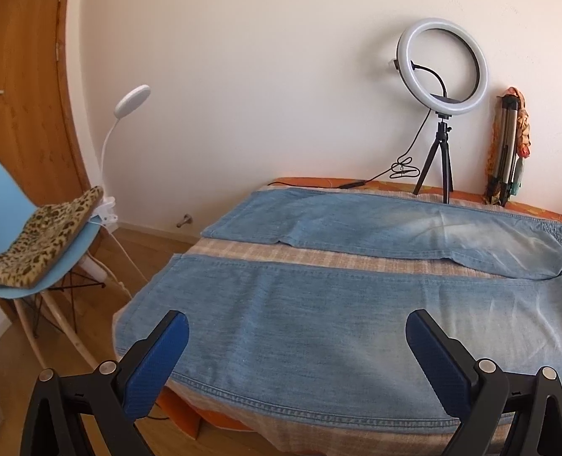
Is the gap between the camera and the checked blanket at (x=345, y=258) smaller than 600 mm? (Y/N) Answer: Y
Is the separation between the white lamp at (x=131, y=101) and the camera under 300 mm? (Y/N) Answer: N
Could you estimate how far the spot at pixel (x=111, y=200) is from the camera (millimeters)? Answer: 628
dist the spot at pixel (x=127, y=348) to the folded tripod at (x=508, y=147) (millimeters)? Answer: 895
